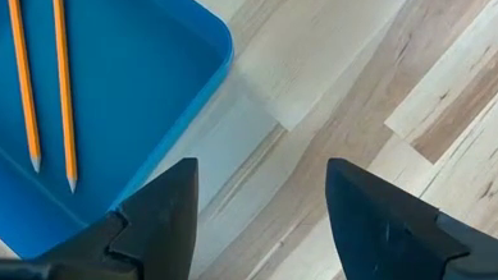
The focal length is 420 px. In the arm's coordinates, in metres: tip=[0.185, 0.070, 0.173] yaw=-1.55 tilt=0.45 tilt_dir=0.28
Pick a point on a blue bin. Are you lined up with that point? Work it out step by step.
Blue bin: at (146, 65)
Spot straight below the gripper: (280, 155)
Error right in the picture ≈ -0.100 m
Error up in the picture ≈ 0.068 m
Picture right, in the arm's axes = (cos(yaw), sin(yaw)) = (cos(-1.55), sin(-1.55)) = (0.021, -1.000)
Picture up, in the arm's axes = (-sin(yaw), cos(yaw)) = (1.000, 0.021)
Move = error right * picture right + error up * picture up = -0.100 * (0.021, -1.000) + 0.068 * (1.000, 0.021) = (0.066, 0.101) m
Target = tip + move = (0.185, 0.070) + (0.066, 0.101) = (0.251, 0.171) m
Distance to move = sqrt(0.066^2 + 0.101^2) = 0.121 m
Lined up (within 0.02 m)? 0.121 >= 0.02, so no
